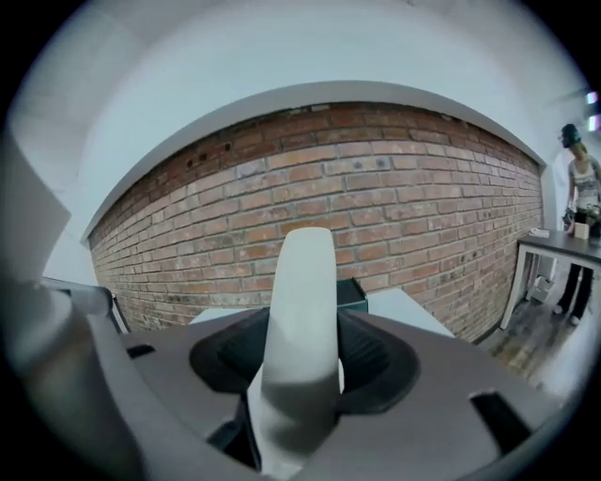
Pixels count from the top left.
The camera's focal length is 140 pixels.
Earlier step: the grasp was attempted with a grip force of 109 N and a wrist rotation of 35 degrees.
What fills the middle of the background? A brick wall
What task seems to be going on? Holding or moving a long white object
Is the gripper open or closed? The gripper is closed around an object.
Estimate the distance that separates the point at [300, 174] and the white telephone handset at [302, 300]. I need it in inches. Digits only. 17.6
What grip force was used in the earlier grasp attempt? The grip force used was 109 N.
